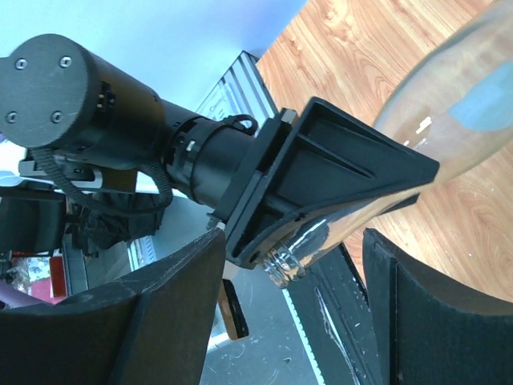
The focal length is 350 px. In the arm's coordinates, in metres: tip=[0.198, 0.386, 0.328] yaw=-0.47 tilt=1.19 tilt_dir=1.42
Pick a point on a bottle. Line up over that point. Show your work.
Bottle: at (469, 98)
Spot straight below the gripper: (469, 254)
Gap right in the picture ≈ 0.057 m
Gap up in the picture ≈ 0.087 m
Picture right, in the arm's axes = (cos(yaw), sin(yaw)) = (cos(-0.47), sin(-0.47)) = (0.892, -0.453)
Picture up, in the arm's axes = (-sin(yaw), cos(yaw)) = (0.453, 0.892)
Move = gap right × picture right + gap up × picture up = 0.057 × (0.892, -0.453) + 0.087 × (0.453, 0.892) = (0.090, 0.052) m
Target = tip + move = (0.198, 0.386) + (0.090, 0.052) = (0.288, 0.438) m
Distance to move = √(0.090² + 0.052²) = 0.104 m
Lined up to begin with (within 0.02 m)? 0.104 ≥ 0.02, so no
